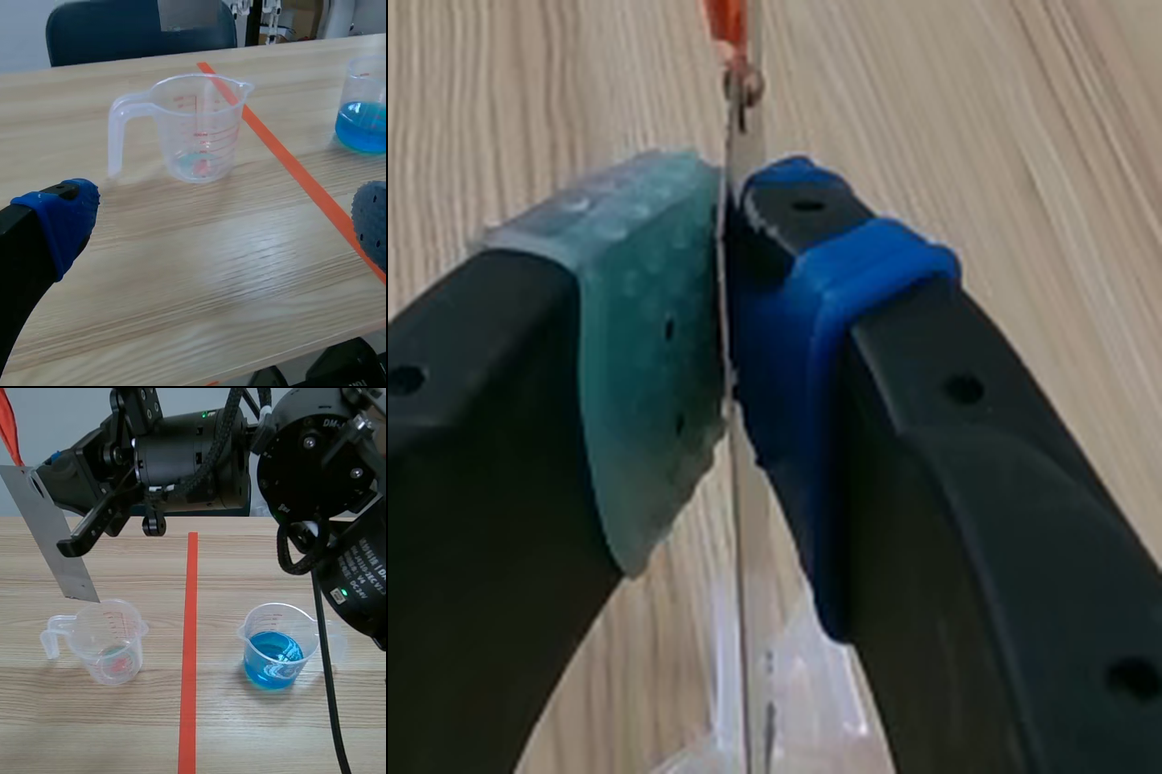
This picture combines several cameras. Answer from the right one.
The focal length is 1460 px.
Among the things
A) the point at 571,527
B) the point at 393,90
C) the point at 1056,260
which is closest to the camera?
the point at 571,527

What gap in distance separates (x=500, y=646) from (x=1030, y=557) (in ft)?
0.126

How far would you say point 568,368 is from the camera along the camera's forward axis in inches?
3.95

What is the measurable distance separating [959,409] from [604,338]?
29 millimetres

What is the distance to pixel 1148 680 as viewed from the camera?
69mm

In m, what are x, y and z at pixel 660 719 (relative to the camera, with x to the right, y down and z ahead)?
(-0.029, 0.085, 0.394)

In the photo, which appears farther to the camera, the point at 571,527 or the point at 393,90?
the point at 393,90

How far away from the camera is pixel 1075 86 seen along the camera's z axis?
525 millimetres

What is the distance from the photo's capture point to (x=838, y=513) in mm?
106

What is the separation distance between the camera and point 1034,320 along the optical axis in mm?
465

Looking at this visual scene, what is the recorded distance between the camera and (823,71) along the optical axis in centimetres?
52.6

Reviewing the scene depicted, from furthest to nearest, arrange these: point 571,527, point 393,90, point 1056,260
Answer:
point 393,90
point 1056,260
point 571,527

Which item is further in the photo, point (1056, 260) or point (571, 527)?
point (1056, 260)

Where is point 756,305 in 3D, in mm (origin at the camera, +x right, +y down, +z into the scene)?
(-1, -7, 114)

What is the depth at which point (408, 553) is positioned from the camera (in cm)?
8.4

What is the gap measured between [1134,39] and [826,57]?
0.393ft

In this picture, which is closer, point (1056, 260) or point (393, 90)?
point (1056, 260)

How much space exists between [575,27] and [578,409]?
0.460 meters

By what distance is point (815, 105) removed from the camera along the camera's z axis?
1.696 feet

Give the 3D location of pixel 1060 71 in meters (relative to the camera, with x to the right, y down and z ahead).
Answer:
(0.107, -0.117, 0.528)

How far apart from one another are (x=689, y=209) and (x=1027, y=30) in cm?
45.5

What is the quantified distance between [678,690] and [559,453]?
1.006 ft

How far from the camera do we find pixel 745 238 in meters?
0.114
